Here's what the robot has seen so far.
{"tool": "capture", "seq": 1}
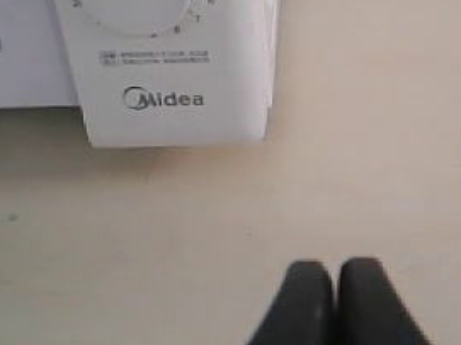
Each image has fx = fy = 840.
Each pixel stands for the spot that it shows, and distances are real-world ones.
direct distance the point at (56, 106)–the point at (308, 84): 13.1 centimeters
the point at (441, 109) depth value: 42.5 centimeters
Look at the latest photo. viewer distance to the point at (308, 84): 45.5 centimeters
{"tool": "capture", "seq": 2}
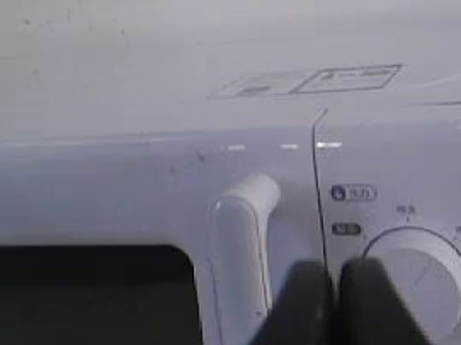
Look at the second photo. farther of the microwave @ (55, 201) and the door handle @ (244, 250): The microwave
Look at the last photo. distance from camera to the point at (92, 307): 42.2 centimeters
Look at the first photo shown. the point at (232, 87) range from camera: 36.6 centimeters
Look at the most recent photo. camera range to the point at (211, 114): 39.2 centimeters
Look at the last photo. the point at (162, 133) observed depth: 37.4 centimeters
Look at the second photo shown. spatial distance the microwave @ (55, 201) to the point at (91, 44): 35.7 centimeters
